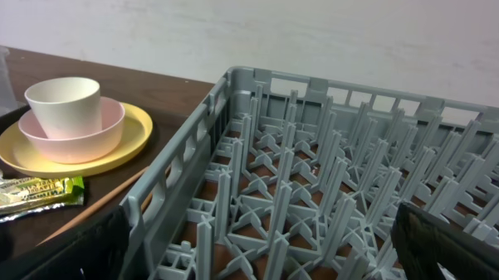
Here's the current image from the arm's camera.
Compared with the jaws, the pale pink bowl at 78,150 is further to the left in the image.
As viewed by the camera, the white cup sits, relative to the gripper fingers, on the left.
